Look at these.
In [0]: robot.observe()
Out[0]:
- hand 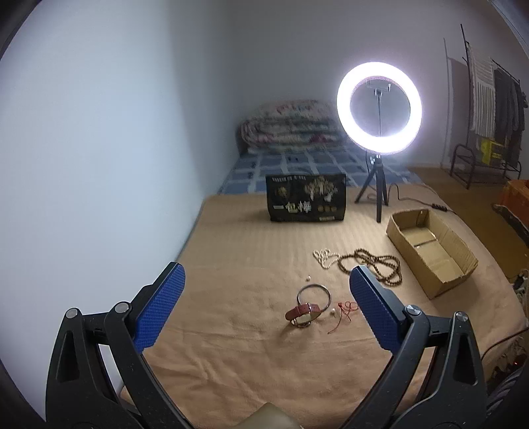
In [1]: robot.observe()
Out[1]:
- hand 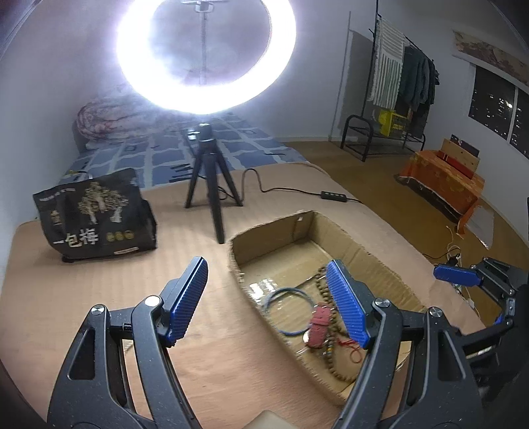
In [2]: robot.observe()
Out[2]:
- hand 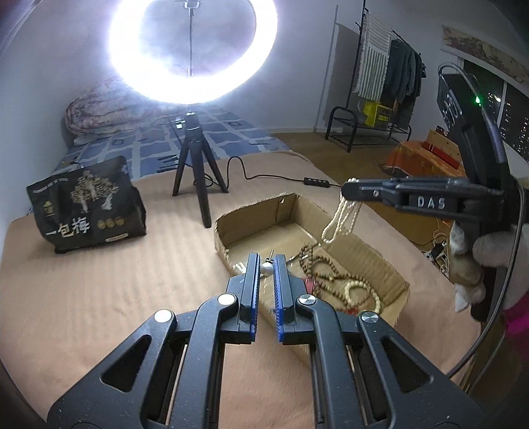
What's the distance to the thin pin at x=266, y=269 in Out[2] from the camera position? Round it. 12 cm
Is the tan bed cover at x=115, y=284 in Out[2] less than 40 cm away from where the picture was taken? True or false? true
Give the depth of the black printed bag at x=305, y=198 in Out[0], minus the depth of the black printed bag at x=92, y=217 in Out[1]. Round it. 34 cm
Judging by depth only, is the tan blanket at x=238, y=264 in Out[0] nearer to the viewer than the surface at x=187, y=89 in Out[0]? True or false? true
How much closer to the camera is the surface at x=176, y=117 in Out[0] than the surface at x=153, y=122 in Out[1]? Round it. 30 cm
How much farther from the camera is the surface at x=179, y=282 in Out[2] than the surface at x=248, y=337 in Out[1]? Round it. 4 cm
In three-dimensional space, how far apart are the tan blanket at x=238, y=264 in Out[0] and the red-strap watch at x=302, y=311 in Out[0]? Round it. 22 cm
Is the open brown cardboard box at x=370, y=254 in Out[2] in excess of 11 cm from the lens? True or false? true
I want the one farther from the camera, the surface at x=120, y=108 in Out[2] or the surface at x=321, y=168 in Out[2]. the surface at x=321, y=168 in Out[2]
